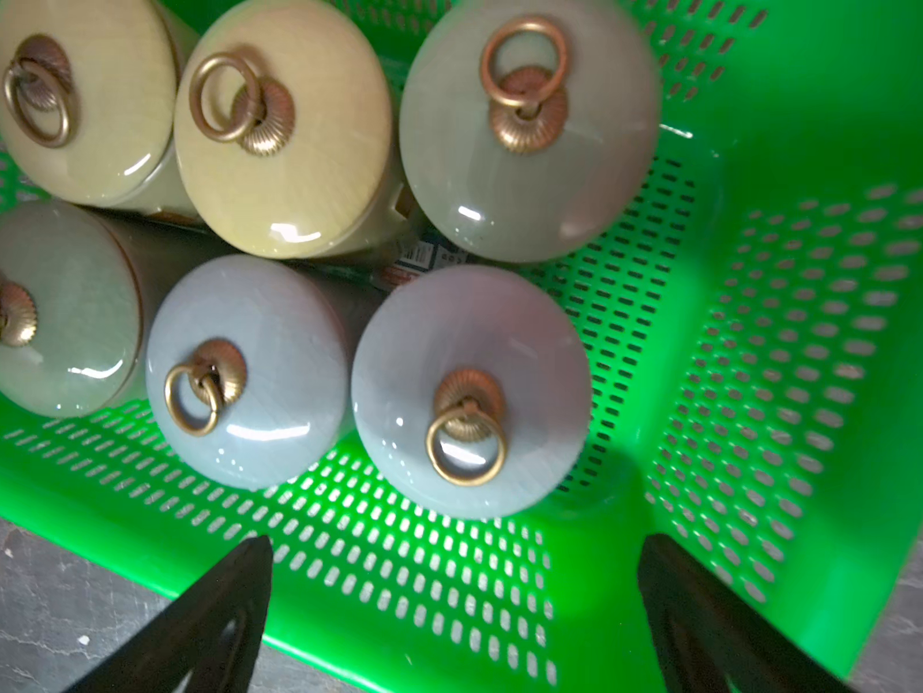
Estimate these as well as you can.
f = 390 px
The lateral and vertical move bringing the gripper in line with the green basket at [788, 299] is 125 mm to the right and 36 mm up.
In the gripper's forward direction, the gap from the tips to the green basket measures 74 mm.
